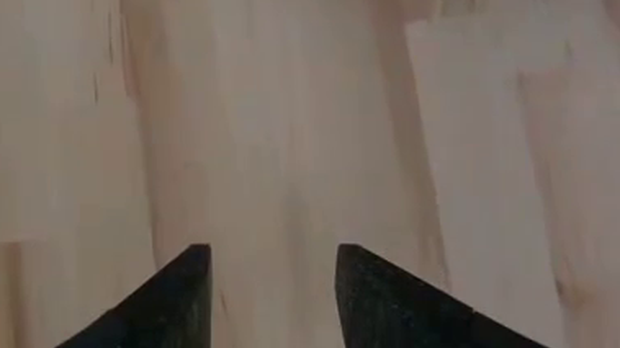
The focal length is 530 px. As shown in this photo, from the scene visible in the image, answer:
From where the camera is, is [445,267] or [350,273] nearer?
[350,273]

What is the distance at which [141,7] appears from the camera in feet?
0.890

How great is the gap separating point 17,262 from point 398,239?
0.636ft

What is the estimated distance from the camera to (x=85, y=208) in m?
0.260

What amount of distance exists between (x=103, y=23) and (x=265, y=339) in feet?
0.602

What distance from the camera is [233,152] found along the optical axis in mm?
265

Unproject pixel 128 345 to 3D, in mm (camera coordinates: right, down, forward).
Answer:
(-22, 21, 62)

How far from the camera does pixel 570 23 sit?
0.275 m

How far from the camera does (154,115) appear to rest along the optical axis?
26.6 cm

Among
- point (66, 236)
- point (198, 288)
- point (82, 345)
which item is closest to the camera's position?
point (82, 345)

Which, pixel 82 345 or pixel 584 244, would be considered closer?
pixel 82 345

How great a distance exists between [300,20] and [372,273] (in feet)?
0.671

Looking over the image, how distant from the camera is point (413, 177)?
0.872 ft

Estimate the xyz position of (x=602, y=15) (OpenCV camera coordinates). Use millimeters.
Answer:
(139, -76, 276)

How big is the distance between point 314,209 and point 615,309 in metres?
0.144

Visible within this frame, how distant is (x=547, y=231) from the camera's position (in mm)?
265

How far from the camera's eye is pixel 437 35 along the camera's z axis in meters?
0.273

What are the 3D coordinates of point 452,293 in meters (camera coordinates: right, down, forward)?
(0.066, 0.057, 0.261)

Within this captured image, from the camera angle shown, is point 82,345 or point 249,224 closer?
point 82,345

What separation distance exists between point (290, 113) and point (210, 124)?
0.041 m

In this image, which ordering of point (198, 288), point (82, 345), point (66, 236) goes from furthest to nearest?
point (66, 236) > point (198, 288) > point (82, 345)

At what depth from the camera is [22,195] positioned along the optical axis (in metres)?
0.260

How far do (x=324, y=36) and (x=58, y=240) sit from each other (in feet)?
0.564
